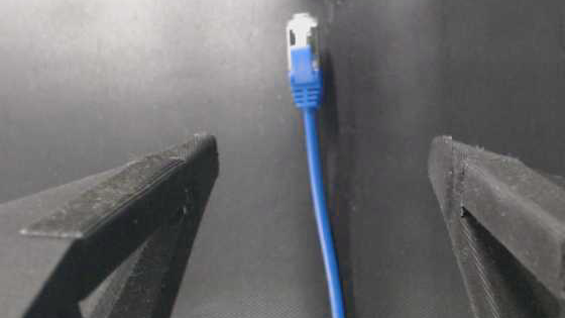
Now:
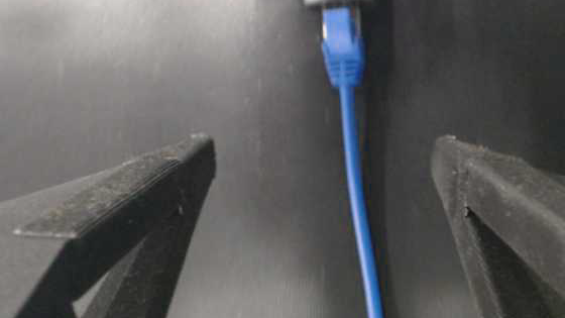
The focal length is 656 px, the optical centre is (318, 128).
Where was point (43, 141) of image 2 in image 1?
[72, 102]
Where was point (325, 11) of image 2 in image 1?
moved
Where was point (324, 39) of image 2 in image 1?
moved
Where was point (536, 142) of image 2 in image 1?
[491, 97]
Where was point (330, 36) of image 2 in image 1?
moved
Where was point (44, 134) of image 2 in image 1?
[73, 96]
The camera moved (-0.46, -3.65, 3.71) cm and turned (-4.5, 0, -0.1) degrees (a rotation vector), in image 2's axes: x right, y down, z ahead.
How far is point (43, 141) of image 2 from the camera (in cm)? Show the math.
Match in image 1: (72, 102)
Lens distortion: small
Corrected for the turn = (72, 102) rotated by (4.5, 0, 0.1) degrees = (71, 50)
Parallax in y = 50 - 141 = -91 px
Pixels from centre = 50 - 128 = -78 px
Depth = (focal length · move down - pixels from centre · move ahead) / parallax = (656 · (-3.65) - (-78) · 3.71) / (-91) = (-2394.4 - (-289.38)) / (-91) = -2105.02 / (-91) = 23.1 cm
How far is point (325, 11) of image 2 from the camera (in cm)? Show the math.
Match in image 1: it moved, so can't triangulate
Estimated depth ≈ 21.9 cm
